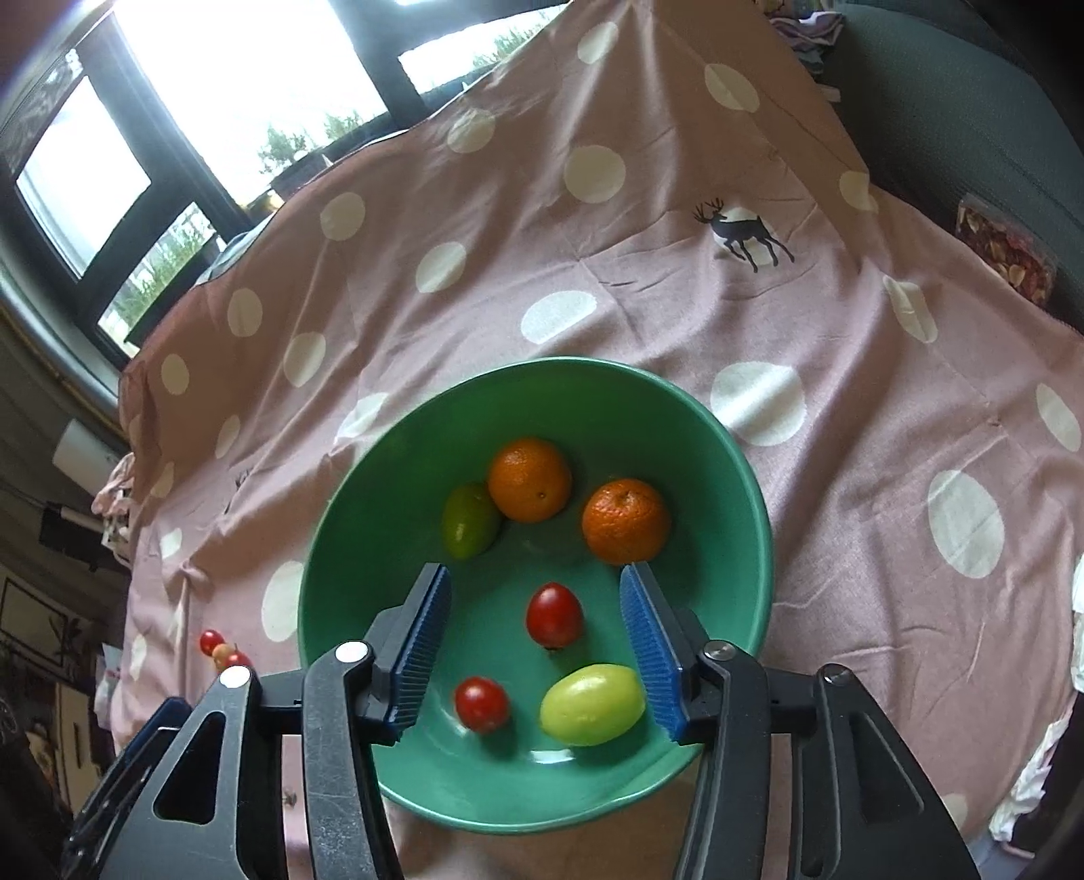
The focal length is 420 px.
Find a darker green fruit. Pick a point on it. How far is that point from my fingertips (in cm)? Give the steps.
Where the fingertips would meet: pixel (544, 579), depth ≈ 12.9 cm
Darker green fruit: pixel (469, 520), depth ≈ 23.0 cm
Forward = object depth - fingertip depth = 23.0 - 12.9 = 10.1 cm
Right of the fingertips ≈ -4.1 cm
Down from the fingertips ≈ -0.6 cm
Total distance = √(forward² + right² + down²) = √(10.1² + (-4.1)² + (-0.6)²) = 10.9 cm
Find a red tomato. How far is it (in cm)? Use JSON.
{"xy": [553, 614], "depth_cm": 18.3}
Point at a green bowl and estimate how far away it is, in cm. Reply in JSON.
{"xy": [338, 542], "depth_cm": 19.9}
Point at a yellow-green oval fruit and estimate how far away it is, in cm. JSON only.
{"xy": [591, 705], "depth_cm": 14.7}
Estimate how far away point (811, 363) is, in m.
0.235
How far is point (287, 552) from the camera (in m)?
0.313
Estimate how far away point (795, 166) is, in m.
0.280
